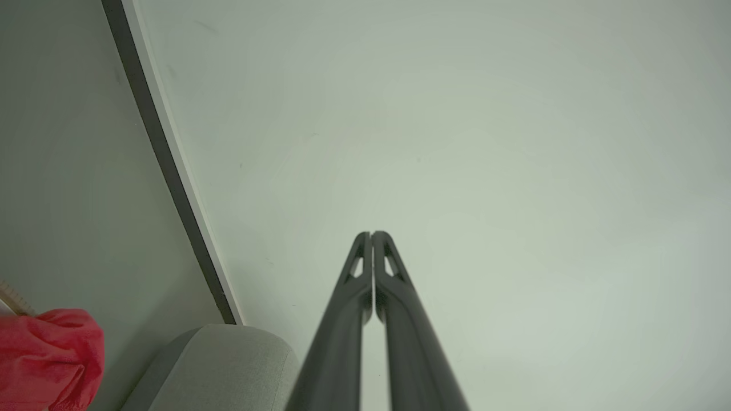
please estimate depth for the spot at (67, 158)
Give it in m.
0.446

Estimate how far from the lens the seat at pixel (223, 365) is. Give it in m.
0.586

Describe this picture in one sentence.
A dark grey gripper points at a large, plain pale surface, with a rounded grey padded object and some crumpled red fabric at the lower left.

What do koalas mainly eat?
Koalas mainly eat eucalyptus leaves.

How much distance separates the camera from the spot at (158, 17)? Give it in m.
0.500

